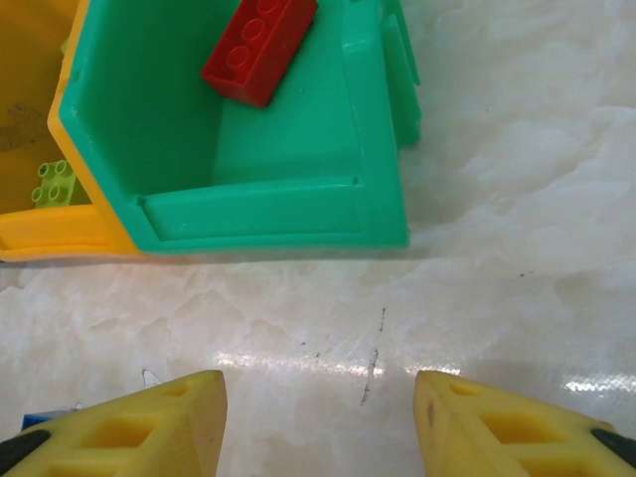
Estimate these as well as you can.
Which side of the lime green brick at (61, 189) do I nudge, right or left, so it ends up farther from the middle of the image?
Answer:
Right
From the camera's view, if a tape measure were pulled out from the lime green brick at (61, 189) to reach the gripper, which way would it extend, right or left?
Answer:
Right
